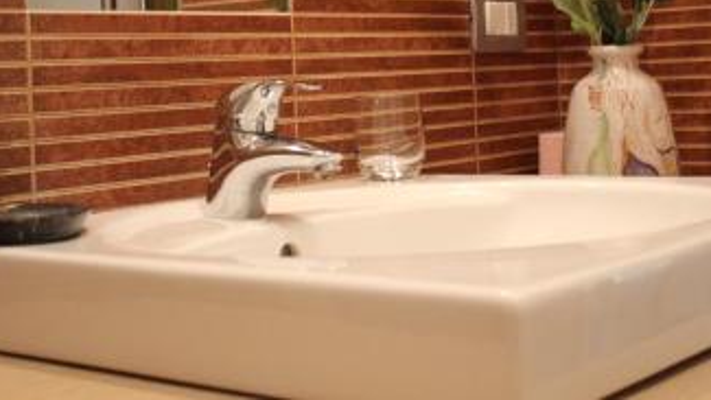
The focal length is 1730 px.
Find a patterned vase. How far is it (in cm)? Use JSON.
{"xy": [618, 119], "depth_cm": 212.5}
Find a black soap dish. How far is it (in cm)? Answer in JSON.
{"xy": [27, 224], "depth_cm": 156.0}
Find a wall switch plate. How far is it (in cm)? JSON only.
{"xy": [497, 18], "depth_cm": 236.3}
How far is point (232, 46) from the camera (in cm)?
195.8
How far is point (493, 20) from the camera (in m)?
2.355
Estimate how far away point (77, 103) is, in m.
1.792
